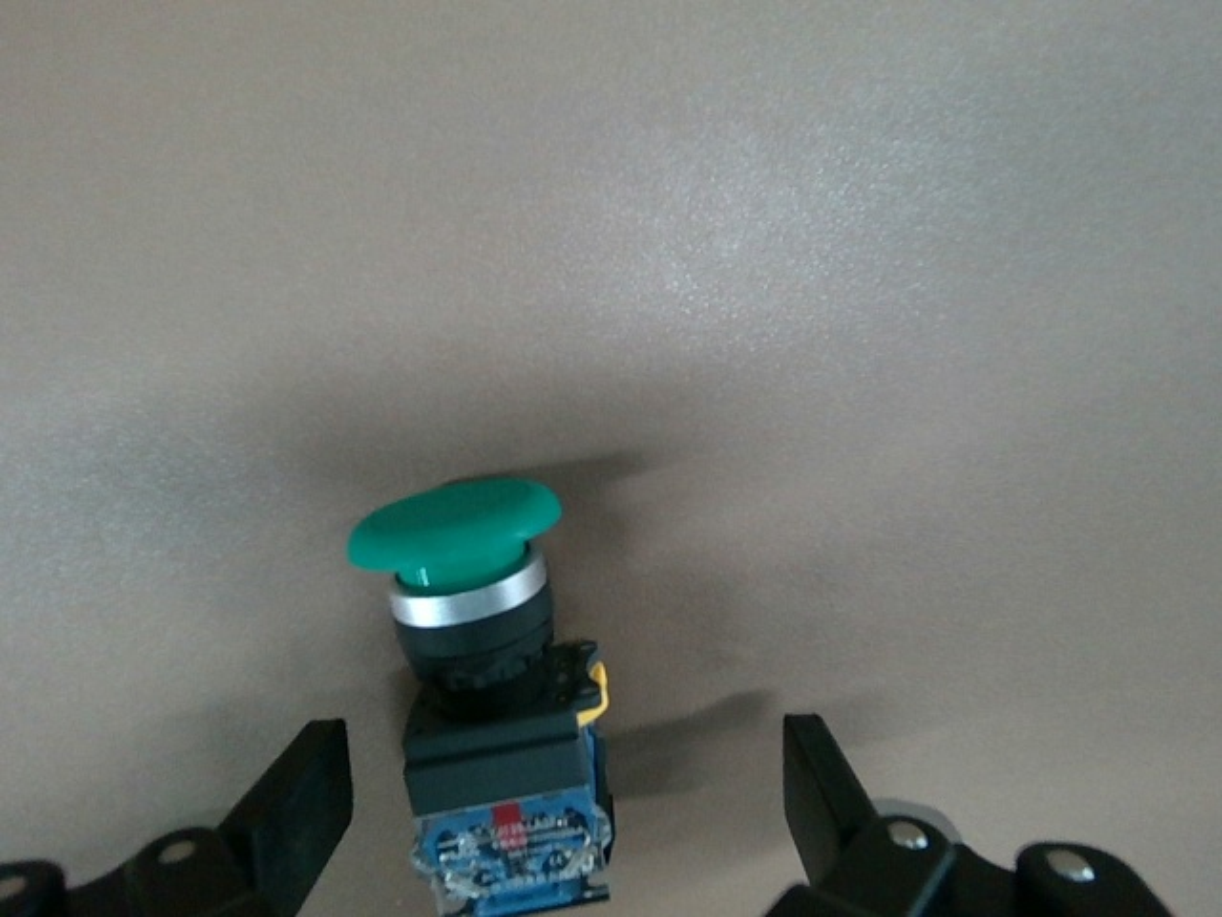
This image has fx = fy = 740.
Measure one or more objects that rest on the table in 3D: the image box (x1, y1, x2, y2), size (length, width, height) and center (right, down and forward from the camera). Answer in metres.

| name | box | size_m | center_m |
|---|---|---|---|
| green push button switch | [348, 478, 561, 594] | [0.037, 0.016, 0.024] | [-0.028, 0.014, 0.140] |

